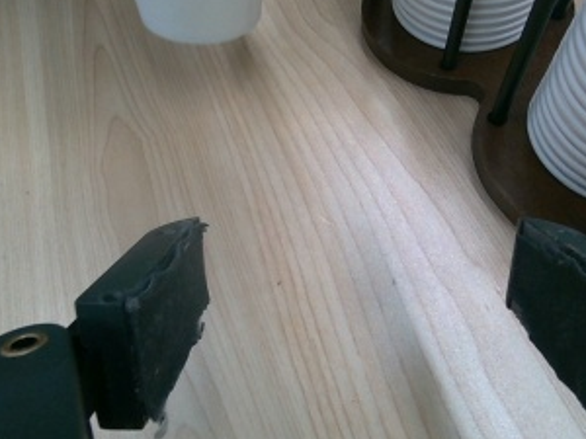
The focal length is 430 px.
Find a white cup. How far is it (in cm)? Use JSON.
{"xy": [194, 14], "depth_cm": 17.3}
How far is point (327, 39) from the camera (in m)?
0.23
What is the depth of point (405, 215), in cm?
18.4
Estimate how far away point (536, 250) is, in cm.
8.5
